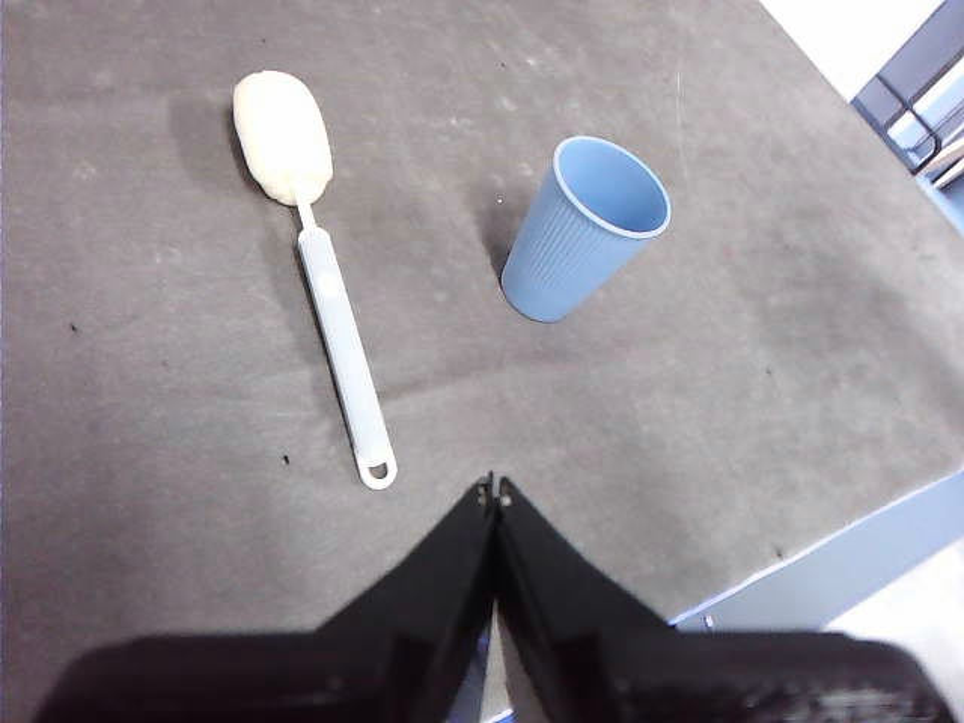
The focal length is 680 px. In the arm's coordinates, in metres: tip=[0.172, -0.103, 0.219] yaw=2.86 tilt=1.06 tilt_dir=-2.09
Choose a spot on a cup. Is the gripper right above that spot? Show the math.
Cup: pixel (586, 229)
Going straight down, the gripper lands at: (299, 713)
Error right in the image ≈ 0.107 m
Error up in the image ≈ 0.242 m
Image right, in the arm's axes = (cos(yaw), sin(yaw)) = (cos(2.86), sin(2.86)) = (-0.961, 0.278)
Image up, in the arm's axes = (-sin(yaw), cos(yaw)) = (-0.278, -0.961)
Move = error right × image right + error up × image up = 0.107 × (-0.961, 0.278) + 0.242 × (-0.278, -0.961) = (-0.170, -0.203) m
Goal = tip + move = (0.172, -0.103) + (-0.170, -0.203) = (0.002, -0.306) m
Length of the move = √((-0.170)² + (-0.203)²) = 0.265 m
Lined up (within 0.02 m)? 0.265 ≥ 0.02, so no
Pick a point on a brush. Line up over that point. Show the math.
Brush: pixel (324, 288)
Going straight down, the gripper lands at: (299, 713)
Error right in the image ≈ -0.026 m (measured parallel to the ground, though from here the point appears right of the landing spot)
Error up in the image ≈ 0.215 m
Image right, in the arm's axes = (cos(yaw), sin(yaw)) = (cos(2.86), sin(2.86)) = (-0.961, 0.278)
Image up, in the arm's axes = (-sin(yaw), cos(yaw)) = (-0.278, -0.961)
Move = error right × image right + error up × image up = -0.026 × (-0.961, 0.278) + 0.215 × (-0.278, -0.961) = (-0.035, -0.214) m
Goal = tip + move = (0.172, -0.103) + (-0.035, -0.214) = (0.137, -0.317) m
Length of the move = √((-0.035)² + (-0.214)²) = 0.217 m
Lined up to begin with (within 0.02 m)? 0.217 ≥ 0.02, so no
